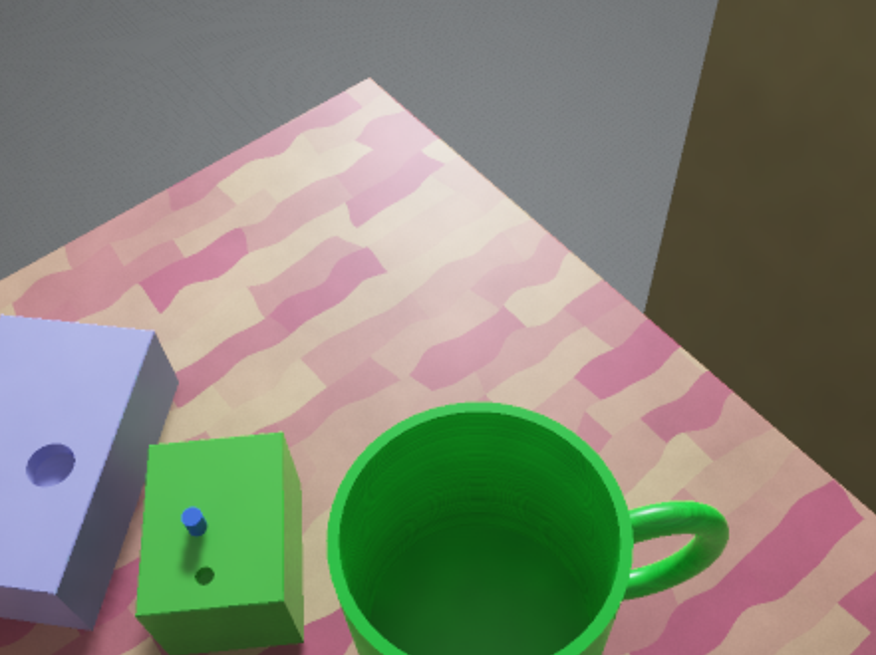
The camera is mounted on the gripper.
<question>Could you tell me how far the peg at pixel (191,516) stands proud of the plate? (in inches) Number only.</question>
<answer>0.3</answer>
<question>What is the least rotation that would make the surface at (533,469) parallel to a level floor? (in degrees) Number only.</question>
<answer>90</answer>
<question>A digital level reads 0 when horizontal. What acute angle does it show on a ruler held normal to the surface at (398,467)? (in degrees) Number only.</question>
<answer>0</answer>
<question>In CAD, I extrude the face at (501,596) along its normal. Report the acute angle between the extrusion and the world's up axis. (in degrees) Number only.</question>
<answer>0</answer>
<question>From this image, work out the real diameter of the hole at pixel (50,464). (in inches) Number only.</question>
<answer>0.7</answer>
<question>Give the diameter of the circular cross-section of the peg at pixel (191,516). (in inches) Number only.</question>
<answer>0.3</answer>
